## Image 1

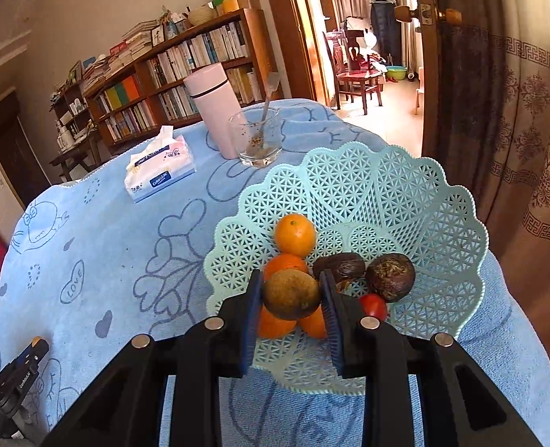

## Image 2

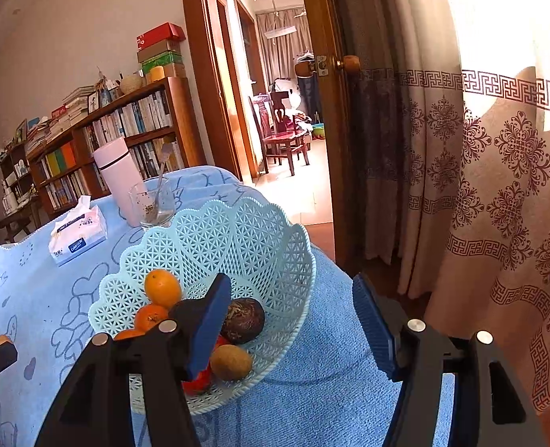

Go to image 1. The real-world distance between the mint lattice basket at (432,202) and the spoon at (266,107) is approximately 28.1cm.
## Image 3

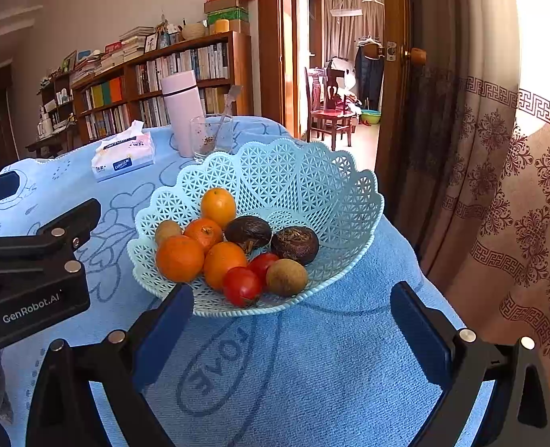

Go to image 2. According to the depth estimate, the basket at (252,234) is 24.3cm from the camera.
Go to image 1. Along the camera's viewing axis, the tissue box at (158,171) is 37.0cm out.
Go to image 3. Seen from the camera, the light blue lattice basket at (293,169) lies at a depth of 27.0cm.
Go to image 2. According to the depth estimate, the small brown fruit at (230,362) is 13.1cm from the camera.
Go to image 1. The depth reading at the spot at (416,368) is 6.1cm.
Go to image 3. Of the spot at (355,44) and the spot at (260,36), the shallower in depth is the spot at (260,36).
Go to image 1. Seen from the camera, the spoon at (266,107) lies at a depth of 35.3cm.
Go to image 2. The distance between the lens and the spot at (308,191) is 226.5cm.
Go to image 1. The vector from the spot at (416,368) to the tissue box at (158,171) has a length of 41.3cm.
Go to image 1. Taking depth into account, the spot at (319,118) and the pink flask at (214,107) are 20.0cm apart.
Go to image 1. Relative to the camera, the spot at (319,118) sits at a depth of 42.8cm.
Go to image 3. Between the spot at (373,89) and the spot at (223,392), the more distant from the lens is the spot at (373,89).
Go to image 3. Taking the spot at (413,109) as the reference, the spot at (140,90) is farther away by 52.4cm.
